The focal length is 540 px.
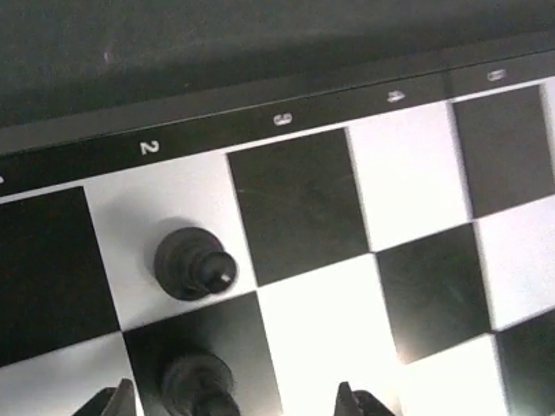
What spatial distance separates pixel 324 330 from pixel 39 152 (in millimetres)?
75

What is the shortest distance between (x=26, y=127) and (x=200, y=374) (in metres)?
0.061

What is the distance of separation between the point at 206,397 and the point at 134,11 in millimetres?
89

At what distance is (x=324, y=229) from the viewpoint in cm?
12.9

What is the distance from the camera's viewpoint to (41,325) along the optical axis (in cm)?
10.3

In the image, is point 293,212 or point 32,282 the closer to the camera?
point 32,282

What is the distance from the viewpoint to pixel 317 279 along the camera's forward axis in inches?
5.04

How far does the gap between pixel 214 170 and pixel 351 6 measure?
6.6cm

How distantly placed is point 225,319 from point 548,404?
0.103 m

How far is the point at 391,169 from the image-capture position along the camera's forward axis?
0.137 meters

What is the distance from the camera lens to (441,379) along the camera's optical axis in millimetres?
143

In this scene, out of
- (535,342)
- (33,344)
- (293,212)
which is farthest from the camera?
(535,342)

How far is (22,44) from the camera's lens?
116 millimetres

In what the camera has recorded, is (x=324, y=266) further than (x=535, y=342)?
No

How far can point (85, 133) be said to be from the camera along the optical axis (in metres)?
0.107

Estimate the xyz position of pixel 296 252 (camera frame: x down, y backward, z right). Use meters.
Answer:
(0.010, -0.126, 0.004)

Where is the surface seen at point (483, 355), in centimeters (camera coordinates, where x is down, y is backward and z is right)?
(4.0, -14.8, 5.5)

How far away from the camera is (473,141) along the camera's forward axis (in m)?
0.147

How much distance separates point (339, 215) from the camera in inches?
5.14

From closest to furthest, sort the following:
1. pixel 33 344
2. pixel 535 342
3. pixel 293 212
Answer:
pixel 33 344 → pixel 293 212 → pixel 535 342

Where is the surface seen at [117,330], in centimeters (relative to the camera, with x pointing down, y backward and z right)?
(2.6, -10.9, -3.4)

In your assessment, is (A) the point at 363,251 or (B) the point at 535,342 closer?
(A) the point at 363,251
